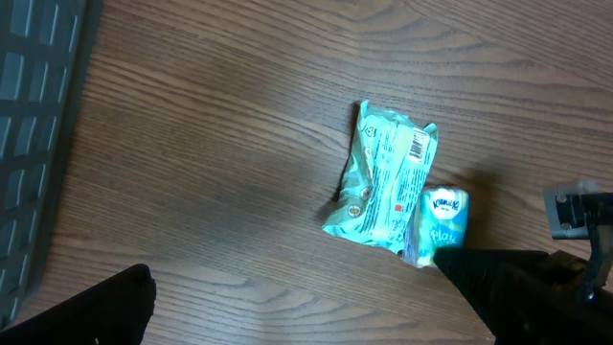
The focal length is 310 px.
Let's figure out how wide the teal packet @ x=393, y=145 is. 6.8 cm
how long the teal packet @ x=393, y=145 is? 11.9 cm
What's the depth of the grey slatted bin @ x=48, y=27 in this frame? 18.9 cm
